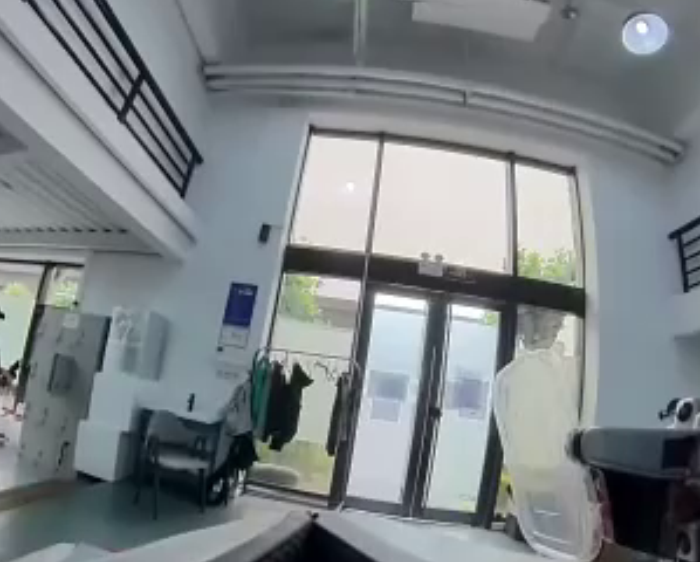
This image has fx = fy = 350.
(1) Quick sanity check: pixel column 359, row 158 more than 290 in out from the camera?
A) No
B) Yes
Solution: A
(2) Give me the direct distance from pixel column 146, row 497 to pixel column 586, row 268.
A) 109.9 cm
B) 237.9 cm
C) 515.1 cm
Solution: C
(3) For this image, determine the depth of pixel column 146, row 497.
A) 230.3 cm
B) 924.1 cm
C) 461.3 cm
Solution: A
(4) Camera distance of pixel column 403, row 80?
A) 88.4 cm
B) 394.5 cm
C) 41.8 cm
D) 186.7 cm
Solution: B
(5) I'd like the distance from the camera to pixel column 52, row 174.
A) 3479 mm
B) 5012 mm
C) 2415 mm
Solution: C
